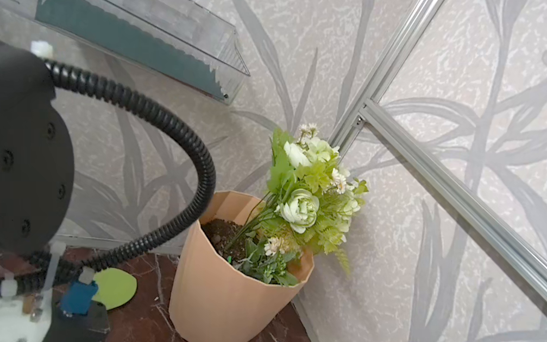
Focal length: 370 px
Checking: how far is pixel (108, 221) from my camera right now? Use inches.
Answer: It's 27.9 in away.
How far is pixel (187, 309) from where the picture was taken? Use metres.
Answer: Maybe 0.543 m.
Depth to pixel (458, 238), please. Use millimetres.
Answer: 552 mm.
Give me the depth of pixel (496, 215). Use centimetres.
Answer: It's 51.2 cm away.
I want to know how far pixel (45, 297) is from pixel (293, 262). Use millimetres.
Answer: 397 mm
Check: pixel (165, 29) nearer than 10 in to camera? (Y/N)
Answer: N
